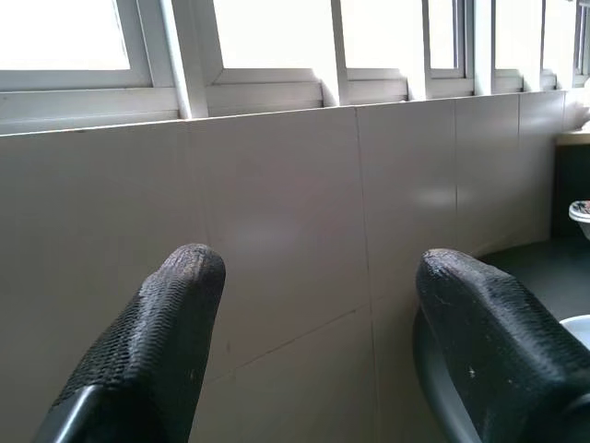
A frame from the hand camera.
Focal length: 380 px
[request] Distance between pixel 34,234 and pixel 451,32 please
(in meters)
[reply] 0.727
[request] Can you tell how far pixel 488,42 is from the camera? (in meters)
[reply] 0.685
[request] How far is pixel 451,32 from where the picture was taken? (in meters)
[reply] 0.686
[request] camera to pixel 478,289 distance pls
(in meters)
[reply] 0.076
[request] How far does the camera sit from pixel 34,234? (in meters)
[reply] 0.254
